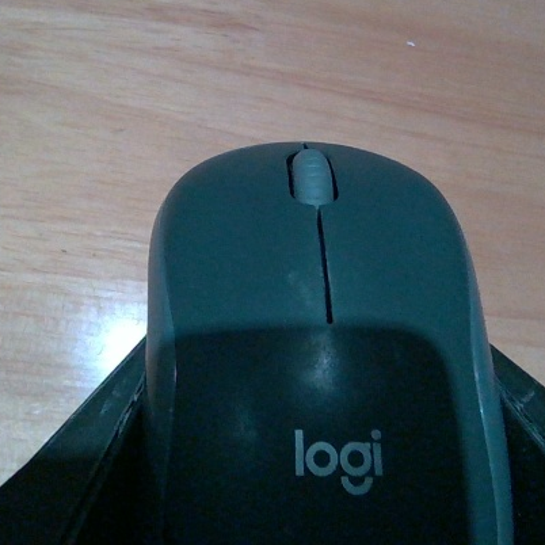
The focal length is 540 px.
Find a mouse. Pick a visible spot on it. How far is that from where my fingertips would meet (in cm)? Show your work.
Where the fingertips would meet: pixel (304, 347), depth ≈ 10.0 cm
Mouse: pixel (320, 403), depth ≈ 7.1 cm
Forward = object depth - fingertip depth = 7.1 - 10.0 = -2.9 cm
Right of the fingertips ≈ 0.0 cm
Down from the fingertips ≈ 0.1 cm
Total distance = √(forward² + right² + down²) = √((-2.9)² + 0.0² + 0.1²) = 2.9 cm
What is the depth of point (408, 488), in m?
0.07
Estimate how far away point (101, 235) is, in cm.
12.7
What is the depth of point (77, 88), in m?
0.15
